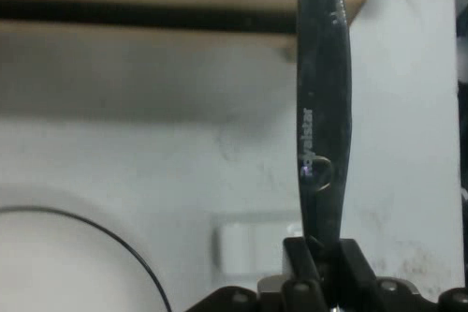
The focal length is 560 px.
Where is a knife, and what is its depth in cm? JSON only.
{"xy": [322, 122], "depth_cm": 17.7}
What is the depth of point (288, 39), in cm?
32.9
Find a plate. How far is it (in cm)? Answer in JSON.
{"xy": [21, 299], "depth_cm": 36.0}
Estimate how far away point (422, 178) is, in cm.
37.6
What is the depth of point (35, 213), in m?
0.353
